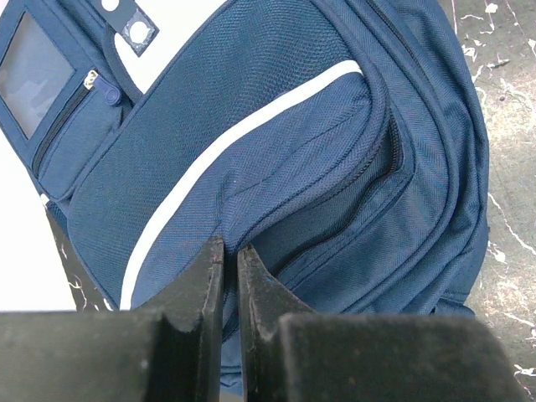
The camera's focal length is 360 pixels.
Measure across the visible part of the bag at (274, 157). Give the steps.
Real size: about 34.8 cm
Endpoints: (20, 157), (487, 157)
Size in the image = 487 - 20 = 467 px
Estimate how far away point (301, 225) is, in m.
0.213
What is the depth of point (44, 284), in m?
0.466
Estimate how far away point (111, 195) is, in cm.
22.8
